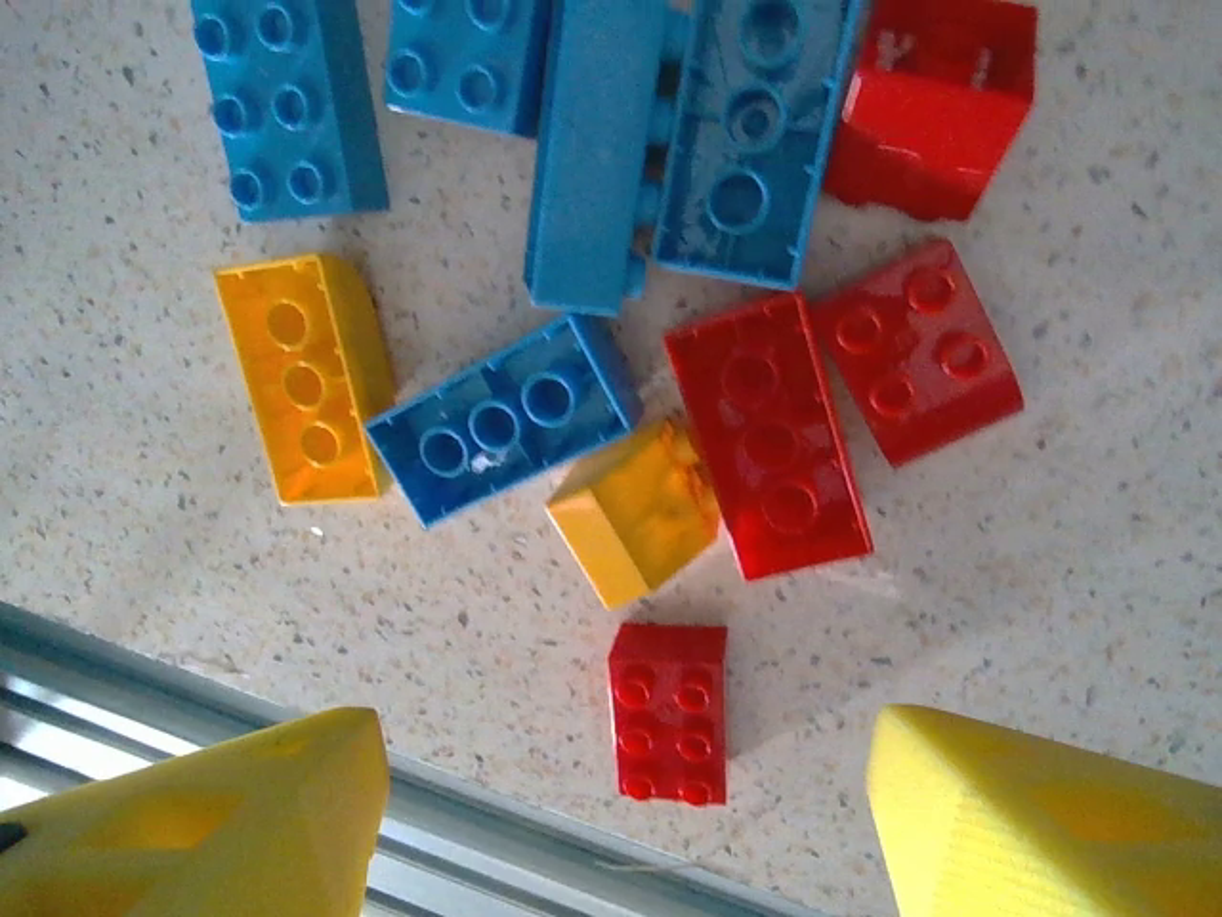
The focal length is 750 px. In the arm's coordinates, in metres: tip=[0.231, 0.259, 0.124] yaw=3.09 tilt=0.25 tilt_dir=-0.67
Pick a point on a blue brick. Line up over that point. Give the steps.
Blue brick: at (548, 400)
Spot straight below the gripper: (703, 483)
Gap right in the image ≈ -0.037 m
Gap up in the image ≈ 0.020 m
Image right, in the arm's axes = (cos(yaw), sin(yaw)) = (cos(3.09), sin(3.09)) = (-0.999, 0.052)
Image up, in the arm's axes = (-sin(yaw), cos(yaw)) = (-0.052, -0.999)
Move = gap right × image right + gap up × image up = -0.037 × (-0.999, 0.052) + 0.020 × (-0.052, -0.999) = (0.036, -0.022) m
Goal = tip + move = (0.231, 0.259) + (0.036, -0.022) = (0.267, 0.237) m
Distance to move = √(0.036² + (-0.022)²) = 0.042 m
Lined up already (within 0.02 m)? 0.042 ≥ 0.02, so no
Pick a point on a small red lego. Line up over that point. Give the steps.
Small red lego: at (669, 669)
Spot straight below the gripper: (703, 483)
Gap right in the image ≈ -0.007 m
Gap up in the image ≈ -0.053 m
Image right, in the arm's axes = (cos(yaw), sin(yaw)) = (cos(3.09), sin(3.09)) = (-0.999, 0.052)
Image up, in the arm's axes = (-sin(yaw), cos(yaw)) = (-0.052, -0.999)
Move = gap right × image right + gap up × image up = -0.007 × (-0.999, 0.052) + (-0.053) × (-0.052, -0.999) = (0.010, 0.053) m
Goal = tip + move = (0.231, 0.259) + (0.010, 0.053) = (0.241, 0.312) m
Distance to move = √(0.010² + 0.053²) = 0.054 m
Lined up already (within 0.02 m)? 0.054 ≥ 0.02, so no
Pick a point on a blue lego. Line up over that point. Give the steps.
Blue lego: at (281, 58)
Spot straight below the gripper: (703, 483)
Gap right in the image ≈ -0.096 m
Gap up in the image ≈ 0.099 m
Image right, in the arm's axes = (cos(yaw), sin(yaw)) = (cos(3.09), sin(3.09)) = (-0.999, 0.052)
Image up, in the arm's axes = (-sin(yaw), cos(yaw)) = (-0.052, -0.999)
Move = gap right × image right + gap up × image up = -0.096 × (-0.999, 0.052) + 0.099 × (-0.052, -0.999) = (0.091, -0.104) m
Goal = tip + move = (0.231, 0.259) + (0.091, -0.104) = (0.322, 0.155) m
Distance to move = √(0.091² + (-0.104)²) = 0.138 m
Lined up already (within 0.02 m)? 0.138 ≥ 0.02, so no
